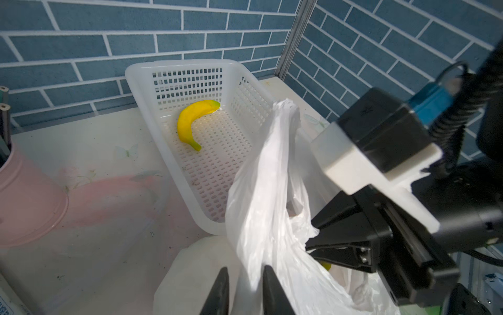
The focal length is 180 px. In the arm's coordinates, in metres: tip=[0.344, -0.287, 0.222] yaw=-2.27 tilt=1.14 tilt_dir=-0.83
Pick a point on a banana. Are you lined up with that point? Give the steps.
Banana: pixel (188, 121)
Going straight down, the gripper lands at: (243, 274)
Offset right in the image ≈ -0.077 m
Offset up in the image ≈ 0.303 m
Image right, in the arm's axes = (cos(yaw), sin(yaw)) = (cos(-2.27), sin(-2.27)) = (-0.644, -0.765)
Image up, in the arm's axes = (-sin(yaw), cos(yaw)) = (0.765, -0.644)
Move = offset right * image right + offset up * image up = -0.077 * (-0.644, -0.765) + 0.303 * (0.765, -0.644) = (0.281, -0.136) m
Target = tip + move = (0.344, -0.287) + (0.281, -0.136) = (0.625, -0.423) m
Length of the move = sqrt(0.281^2 + (-0.136)^2) = 0.312 m
Lined up (within 0.02 m)? 0.312 >= 0.02, so no
